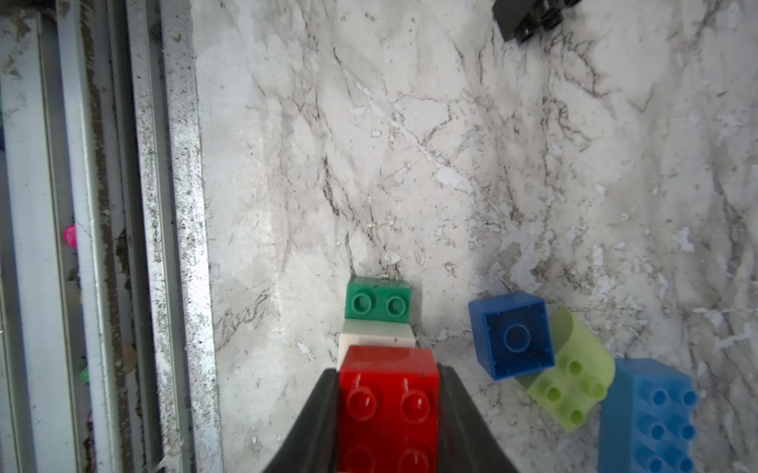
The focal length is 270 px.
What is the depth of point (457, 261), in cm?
15.0
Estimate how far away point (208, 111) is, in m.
0.143
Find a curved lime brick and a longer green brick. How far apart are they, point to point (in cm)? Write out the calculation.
Curved lime brick: at (569, 386), depth ≈ 13.3 cm
Longer green brick: at (377, 298), depth ≈ 12.7 cm
Offset in the image plane ≈ 10.6 cm
Depth offset = 13.3 − 12.7 = 0.6 cm
Distance = √(offset in the image plane² + depth offset²) = √(10.6² + 0.6²) = 10.6 cm
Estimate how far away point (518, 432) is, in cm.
15.3
